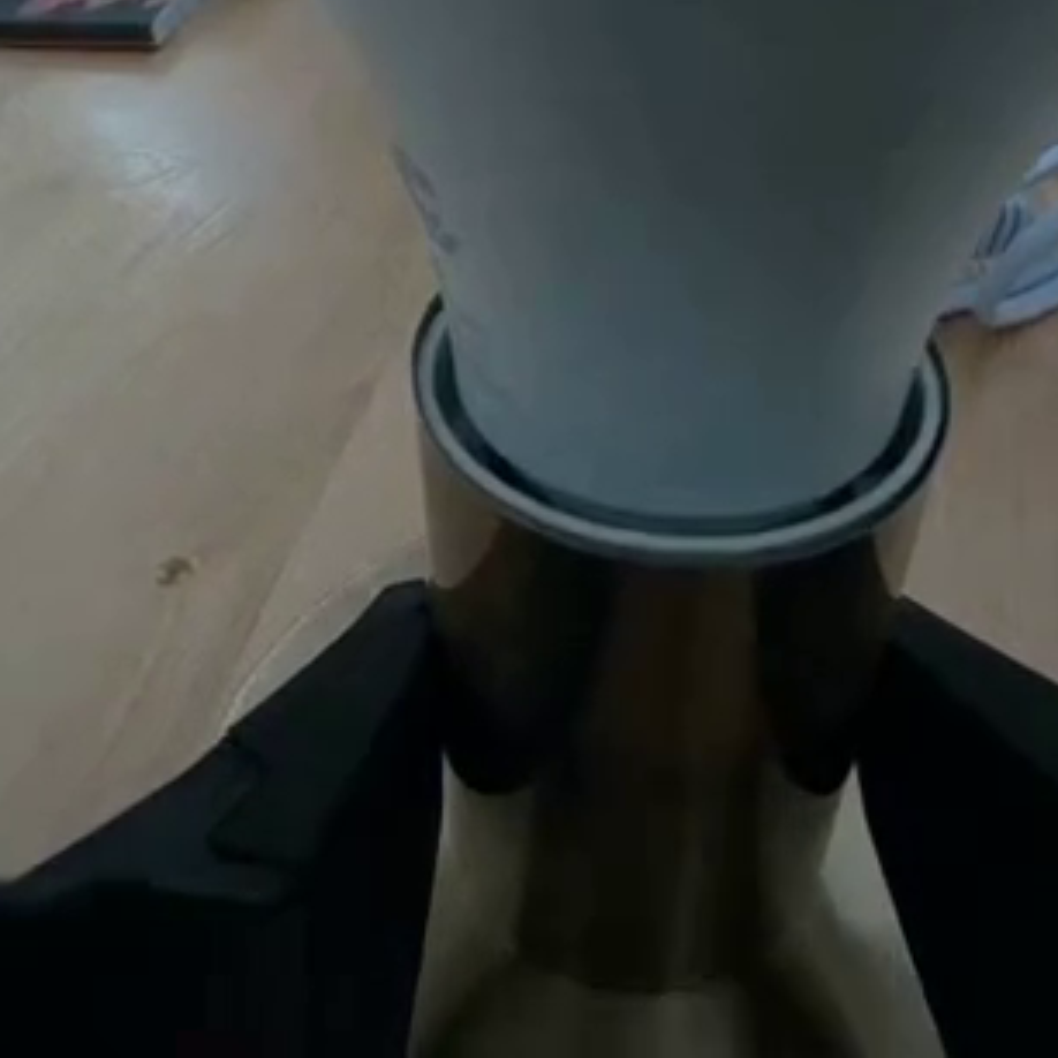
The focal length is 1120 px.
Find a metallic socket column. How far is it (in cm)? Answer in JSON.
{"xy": [662, 648], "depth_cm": 7.6}
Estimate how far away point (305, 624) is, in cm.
16.5
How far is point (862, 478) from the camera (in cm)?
7.6
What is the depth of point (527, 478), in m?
0.07
